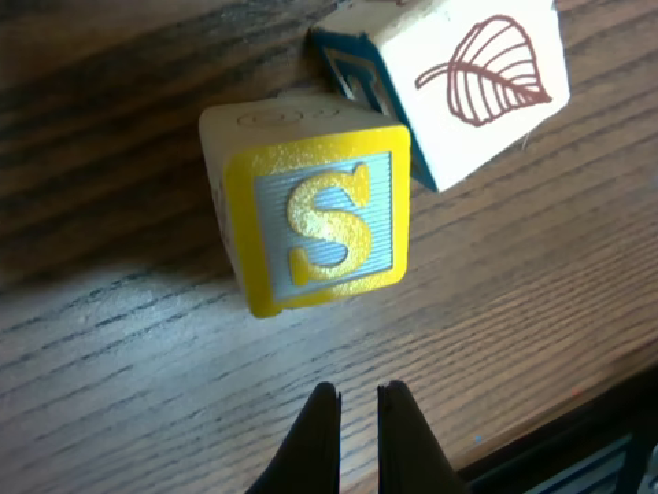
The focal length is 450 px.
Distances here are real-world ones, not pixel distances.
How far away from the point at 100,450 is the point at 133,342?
0.111 ft

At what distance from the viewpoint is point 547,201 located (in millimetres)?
130

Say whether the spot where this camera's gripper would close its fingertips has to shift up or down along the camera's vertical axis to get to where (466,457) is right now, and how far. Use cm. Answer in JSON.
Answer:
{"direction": "down", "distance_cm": 5.4}

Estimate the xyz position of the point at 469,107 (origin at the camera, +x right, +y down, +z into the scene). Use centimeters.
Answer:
(2.3, -2.2, 7.1)

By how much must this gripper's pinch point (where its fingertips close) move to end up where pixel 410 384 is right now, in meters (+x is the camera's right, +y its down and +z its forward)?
(0.023, 0.012, 0.052)

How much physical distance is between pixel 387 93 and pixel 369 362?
88 mm

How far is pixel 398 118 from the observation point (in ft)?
0.231

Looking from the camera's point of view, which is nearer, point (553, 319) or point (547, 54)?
point (547, 54)

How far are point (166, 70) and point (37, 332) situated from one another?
0.197 ft

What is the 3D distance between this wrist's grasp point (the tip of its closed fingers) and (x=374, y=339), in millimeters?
38

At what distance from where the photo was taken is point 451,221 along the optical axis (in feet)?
0.397

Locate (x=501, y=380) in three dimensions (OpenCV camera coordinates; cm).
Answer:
(6.5, 5.1, 16.5)

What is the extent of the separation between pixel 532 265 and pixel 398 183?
3.57 inches

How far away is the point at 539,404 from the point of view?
0.183 m

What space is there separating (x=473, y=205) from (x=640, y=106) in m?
0.061

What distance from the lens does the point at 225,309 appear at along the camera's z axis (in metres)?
0.109

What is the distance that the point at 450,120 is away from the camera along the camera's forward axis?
7.0 cm

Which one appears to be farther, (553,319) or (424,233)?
(553,319)

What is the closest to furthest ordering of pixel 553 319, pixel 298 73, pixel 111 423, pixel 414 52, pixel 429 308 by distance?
pixel 414 52 < pixel 298 73 < pixel 111 423 < pixel 429 308 < pixel 553 319

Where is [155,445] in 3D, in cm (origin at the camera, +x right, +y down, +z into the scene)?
(-4.6, 5.3, 12.0)

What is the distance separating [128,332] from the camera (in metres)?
0.102

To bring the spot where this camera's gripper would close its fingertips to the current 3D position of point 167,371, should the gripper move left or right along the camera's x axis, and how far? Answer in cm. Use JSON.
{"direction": "left", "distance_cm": 4.4}

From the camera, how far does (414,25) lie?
0.204ft

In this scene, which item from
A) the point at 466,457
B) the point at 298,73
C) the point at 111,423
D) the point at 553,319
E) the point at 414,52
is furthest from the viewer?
the point at 466,457

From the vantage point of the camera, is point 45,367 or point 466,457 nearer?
point 45,367

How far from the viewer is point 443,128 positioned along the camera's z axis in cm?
7.1
